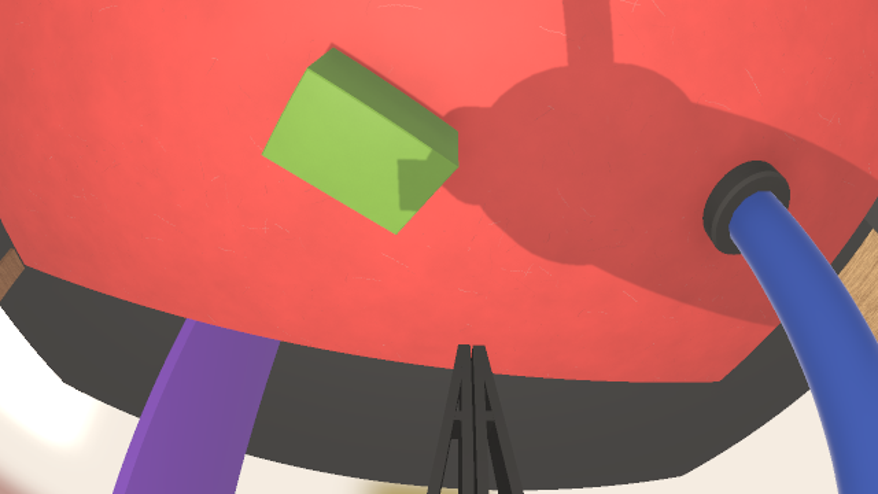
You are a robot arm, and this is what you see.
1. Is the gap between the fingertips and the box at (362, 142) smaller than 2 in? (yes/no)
no
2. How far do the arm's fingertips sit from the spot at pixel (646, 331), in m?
0.352 m
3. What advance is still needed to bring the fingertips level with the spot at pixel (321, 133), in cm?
12.0 cm
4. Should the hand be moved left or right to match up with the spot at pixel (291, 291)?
left
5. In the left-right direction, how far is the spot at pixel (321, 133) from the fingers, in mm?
left: 77 mm
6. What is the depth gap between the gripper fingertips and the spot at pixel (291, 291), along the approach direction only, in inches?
6.7 in
